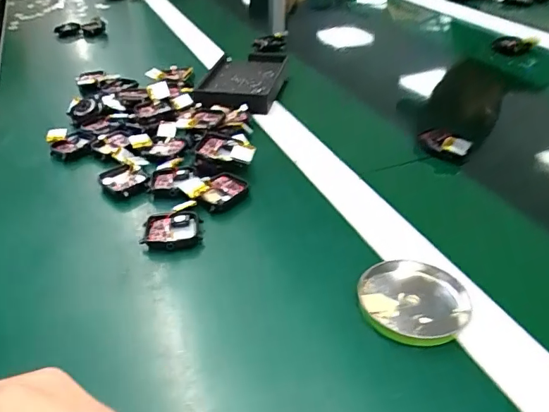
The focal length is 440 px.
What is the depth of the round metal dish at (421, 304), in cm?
28.6
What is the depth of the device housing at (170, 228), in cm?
35.3
